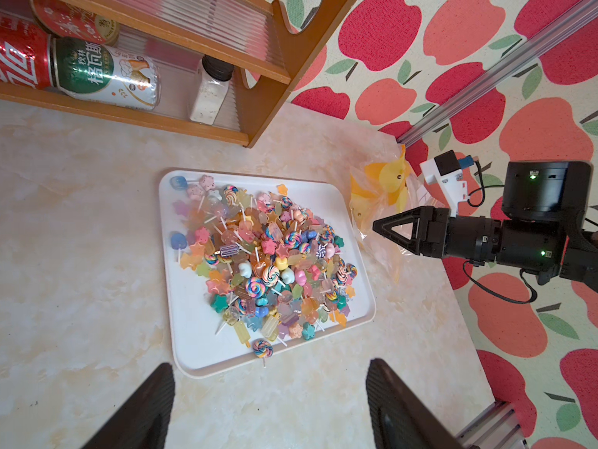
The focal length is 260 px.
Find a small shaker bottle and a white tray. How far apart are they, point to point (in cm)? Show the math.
Small shaker bottle: pixel (214, 69), depth ≈ 34.6 cm
White tray: pixel (206, 353), depth ≈ 33.1 cm
Difference in the image plane ≈ 34.8 cm
Depth difference = 34.6 − 33.1 = 1.5 cm
Straight-line distance = √(difference in the image plane² + depth difference²) = √(34.8² + 1.5²) = 34.8 cm
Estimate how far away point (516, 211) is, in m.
0.287
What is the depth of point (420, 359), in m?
0.530
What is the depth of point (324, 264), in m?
0.439
